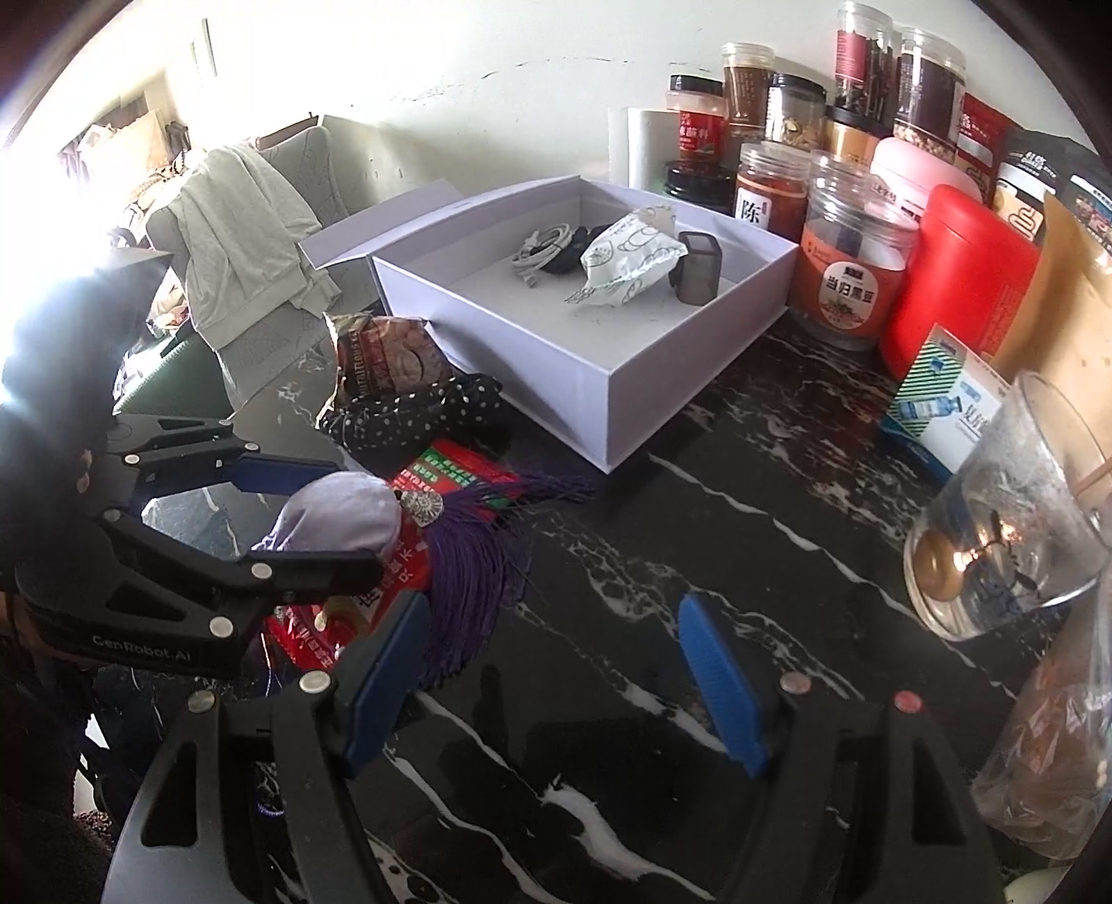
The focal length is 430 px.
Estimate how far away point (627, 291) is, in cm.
26.4
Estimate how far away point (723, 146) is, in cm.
33.4
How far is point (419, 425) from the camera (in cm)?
21.0
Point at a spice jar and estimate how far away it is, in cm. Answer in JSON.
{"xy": [773, 171], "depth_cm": 22.8}
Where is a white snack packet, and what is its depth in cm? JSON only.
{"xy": [639, 249], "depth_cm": 23.8}
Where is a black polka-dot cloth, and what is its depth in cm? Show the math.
Location: (457, 406)
Edges: (408, 393), (416, 444)
Size in pixels = √((416 − 408)² + (444 − 393)²) = 52 px
Real size ≈ 2.7 cm
Distance from the camera = focal length × real size ÷ size in pixels = 430 × 2.7 ÷ 52 = 22.3 cm
